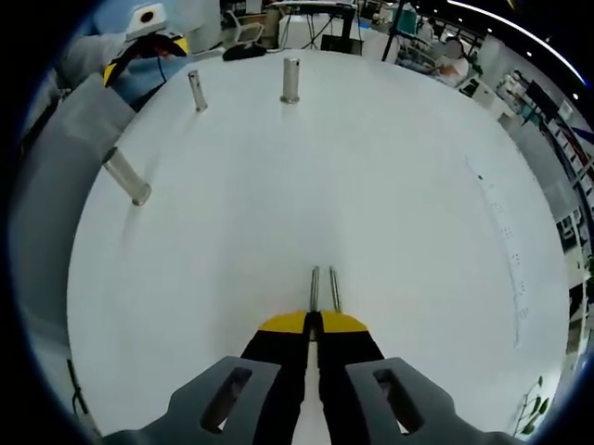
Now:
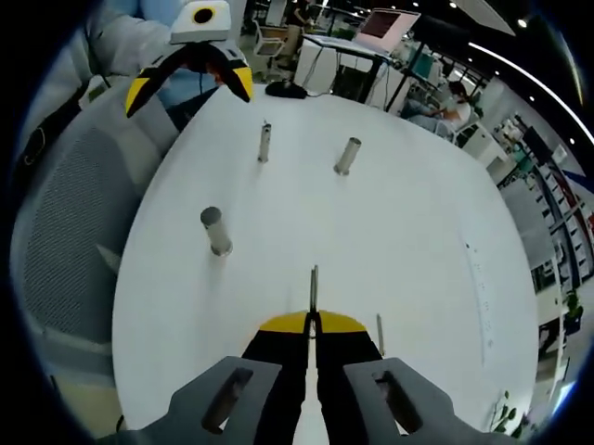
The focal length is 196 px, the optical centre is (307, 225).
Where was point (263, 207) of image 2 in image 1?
[190, 149]
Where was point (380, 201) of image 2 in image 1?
[344, 122]
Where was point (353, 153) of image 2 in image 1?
[294, 73]
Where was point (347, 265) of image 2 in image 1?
[284, 194]
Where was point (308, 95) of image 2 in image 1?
[268, 52]
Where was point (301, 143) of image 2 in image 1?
[248, 87]
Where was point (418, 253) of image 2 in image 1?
[405, 178]
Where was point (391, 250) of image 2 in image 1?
[359, 174]
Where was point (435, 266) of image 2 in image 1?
[437, 197]
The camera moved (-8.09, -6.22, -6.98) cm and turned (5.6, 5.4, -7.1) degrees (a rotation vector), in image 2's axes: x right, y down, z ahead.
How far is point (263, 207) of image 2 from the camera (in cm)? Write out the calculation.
Same point in image 1: (190, 149)
Lens distortion: too large to triangulate
Estimated depth ≈ 24.6 cm
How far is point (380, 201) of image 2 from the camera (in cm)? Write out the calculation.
Same point in image 1: (344, 122)
Lens distortion: too large to triangulate
Estimated depth ≈ 30.3 cm
